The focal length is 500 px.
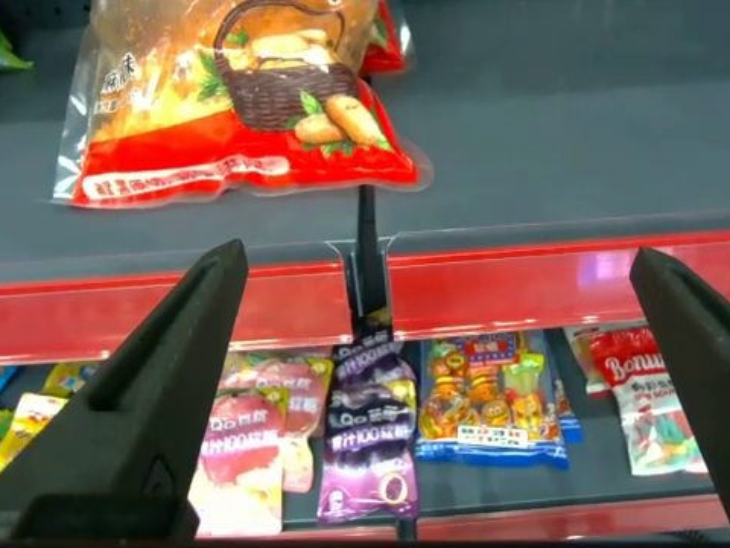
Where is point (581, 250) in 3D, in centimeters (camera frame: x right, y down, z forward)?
(9.3, -1.0, 20.7)

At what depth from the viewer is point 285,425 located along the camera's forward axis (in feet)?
1.839

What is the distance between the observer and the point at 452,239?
216mm

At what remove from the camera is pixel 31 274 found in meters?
0.236

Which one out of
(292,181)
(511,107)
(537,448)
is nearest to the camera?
(292,181)

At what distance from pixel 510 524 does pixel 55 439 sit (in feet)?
1.652

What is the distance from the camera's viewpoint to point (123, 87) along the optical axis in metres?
0.254

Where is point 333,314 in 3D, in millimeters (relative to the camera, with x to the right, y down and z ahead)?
(-13, 18, 227)

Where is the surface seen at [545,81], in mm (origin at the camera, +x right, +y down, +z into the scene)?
(113, -121, 306)

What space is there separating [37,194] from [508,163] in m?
0.247

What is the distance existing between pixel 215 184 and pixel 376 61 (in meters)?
0.147

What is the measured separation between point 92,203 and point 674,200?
283mm

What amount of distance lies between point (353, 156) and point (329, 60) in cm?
4.5

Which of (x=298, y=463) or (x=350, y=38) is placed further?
(x=298, y=463)

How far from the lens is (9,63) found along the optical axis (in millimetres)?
382

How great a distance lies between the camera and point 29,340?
241 mm

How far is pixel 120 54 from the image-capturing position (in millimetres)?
257

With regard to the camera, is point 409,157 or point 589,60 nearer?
point 409,157

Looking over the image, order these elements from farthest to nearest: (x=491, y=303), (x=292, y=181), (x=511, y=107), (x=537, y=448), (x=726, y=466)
1. (x=537, y=448)
2. (x=511, y=107)
3. (x=292, y=181)
4. (x=491, y=303)
5. (x=726, y=466)

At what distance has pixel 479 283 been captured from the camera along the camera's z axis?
213 millimetres

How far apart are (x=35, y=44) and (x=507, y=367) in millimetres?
523

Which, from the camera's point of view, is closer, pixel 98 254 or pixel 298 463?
pixel 98 254

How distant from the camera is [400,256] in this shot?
21.5 centimetres
